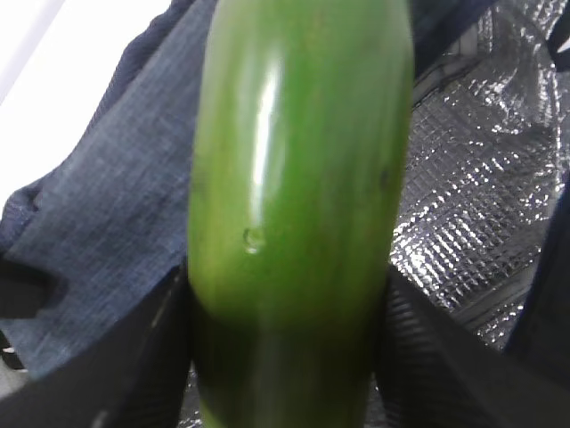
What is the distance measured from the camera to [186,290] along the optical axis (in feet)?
0.33

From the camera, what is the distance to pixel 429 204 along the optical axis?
0.865 ft

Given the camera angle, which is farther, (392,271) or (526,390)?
(392,271)

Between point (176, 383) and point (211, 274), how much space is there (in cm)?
2.7

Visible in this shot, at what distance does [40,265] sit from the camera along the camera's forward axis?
0.492ft

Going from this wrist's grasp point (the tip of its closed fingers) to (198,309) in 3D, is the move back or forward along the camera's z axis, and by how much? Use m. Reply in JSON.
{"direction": "back", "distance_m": 0.022}

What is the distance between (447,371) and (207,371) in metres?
0.05

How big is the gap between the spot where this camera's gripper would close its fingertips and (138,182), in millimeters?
54

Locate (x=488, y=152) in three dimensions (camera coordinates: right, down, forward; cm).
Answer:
(11.6, -2.6, 25.3)

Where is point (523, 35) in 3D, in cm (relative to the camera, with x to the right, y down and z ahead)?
(13.7, -9.4, 25.6)

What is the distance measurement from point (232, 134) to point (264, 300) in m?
0.03

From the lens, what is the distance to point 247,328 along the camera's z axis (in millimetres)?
88

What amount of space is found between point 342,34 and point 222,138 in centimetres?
2.9

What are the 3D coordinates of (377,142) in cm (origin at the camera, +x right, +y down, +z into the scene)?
(1.7, -1.0, 8.2)

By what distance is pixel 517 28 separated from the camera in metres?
0.26

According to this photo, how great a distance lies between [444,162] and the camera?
10.40 inches

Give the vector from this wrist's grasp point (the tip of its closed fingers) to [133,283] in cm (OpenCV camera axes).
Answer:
(-5.3, 0.5, 3.5)

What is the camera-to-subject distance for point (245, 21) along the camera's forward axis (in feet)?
0.26

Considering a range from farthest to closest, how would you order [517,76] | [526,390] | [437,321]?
[517,76] → [437,321] → [526,390]

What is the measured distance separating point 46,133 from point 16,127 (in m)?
0.07

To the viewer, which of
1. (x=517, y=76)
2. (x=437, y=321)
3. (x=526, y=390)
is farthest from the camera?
(x=517, y=76)

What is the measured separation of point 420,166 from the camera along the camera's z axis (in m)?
0.27

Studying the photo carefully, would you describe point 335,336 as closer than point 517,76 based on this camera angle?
Yes

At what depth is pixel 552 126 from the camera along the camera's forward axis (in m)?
0.24

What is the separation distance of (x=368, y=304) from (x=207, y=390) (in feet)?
0.14

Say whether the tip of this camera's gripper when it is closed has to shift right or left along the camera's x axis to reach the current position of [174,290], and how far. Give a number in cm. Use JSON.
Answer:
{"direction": "left", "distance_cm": 2.4}

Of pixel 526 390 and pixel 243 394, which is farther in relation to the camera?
pixel 243 394
